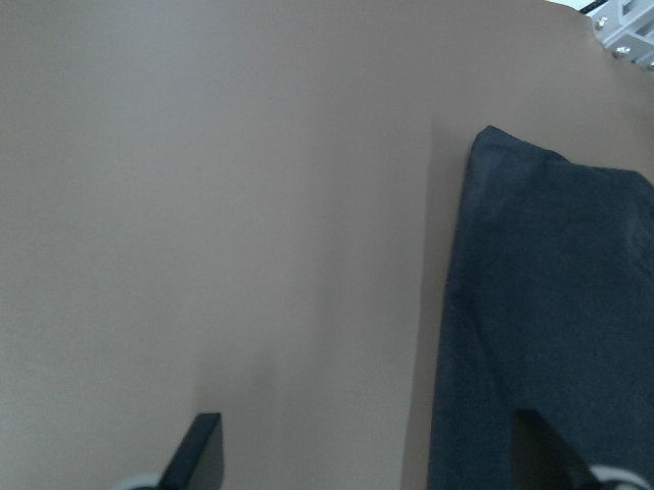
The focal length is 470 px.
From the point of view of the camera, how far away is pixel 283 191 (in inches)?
9.63

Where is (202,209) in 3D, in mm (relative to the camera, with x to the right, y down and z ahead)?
(-63, -17, 230)

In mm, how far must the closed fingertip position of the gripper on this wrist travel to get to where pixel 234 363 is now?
80

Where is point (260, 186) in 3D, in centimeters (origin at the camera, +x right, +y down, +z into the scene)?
(-3.6, -3.0, 24.1)

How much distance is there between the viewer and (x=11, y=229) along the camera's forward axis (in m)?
0.203

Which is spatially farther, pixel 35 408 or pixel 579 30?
pixel 579 30

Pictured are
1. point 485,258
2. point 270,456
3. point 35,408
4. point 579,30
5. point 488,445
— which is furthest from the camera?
point 579,30

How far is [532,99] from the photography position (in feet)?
1.023

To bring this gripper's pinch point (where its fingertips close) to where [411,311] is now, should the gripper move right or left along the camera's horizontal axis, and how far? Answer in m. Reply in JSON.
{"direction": "right", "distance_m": 0.031}

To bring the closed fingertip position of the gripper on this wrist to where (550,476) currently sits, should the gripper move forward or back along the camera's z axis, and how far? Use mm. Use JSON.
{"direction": "back", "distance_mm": 40}

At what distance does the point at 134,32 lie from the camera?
0.790ft

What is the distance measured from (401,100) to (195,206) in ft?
0.448

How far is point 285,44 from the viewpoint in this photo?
0.267 metres

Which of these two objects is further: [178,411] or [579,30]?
[579,30]

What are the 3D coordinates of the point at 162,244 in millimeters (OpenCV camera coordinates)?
(-79, 0, 220)

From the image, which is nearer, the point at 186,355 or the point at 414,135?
the point at 186,355

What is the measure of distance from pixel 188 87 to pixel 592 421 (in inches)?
10.99

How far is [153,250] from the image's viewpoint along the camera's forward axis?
0.219m

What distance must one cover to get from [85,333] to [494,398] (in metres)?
0.199

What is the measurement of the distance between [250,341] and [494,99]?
0.214 meters

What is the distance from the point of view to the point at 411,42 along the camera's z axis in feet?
0.964

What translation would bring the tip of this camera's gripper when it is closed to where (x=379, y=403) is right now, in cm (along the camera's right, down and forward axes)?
(1.2, 2.1, 7.4)

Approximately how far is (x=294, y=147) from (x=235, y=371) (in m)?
0.118

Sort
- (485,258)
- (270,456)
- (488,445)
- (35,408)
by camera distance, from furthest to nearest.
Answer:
(485,258) > (488,445) > (270,456) > (35,408)

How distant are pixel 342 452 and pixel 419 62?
22.7 cm

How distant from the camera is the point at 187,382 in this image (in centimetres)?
20.9

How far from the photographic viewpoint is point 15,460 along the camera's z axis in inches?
7.26
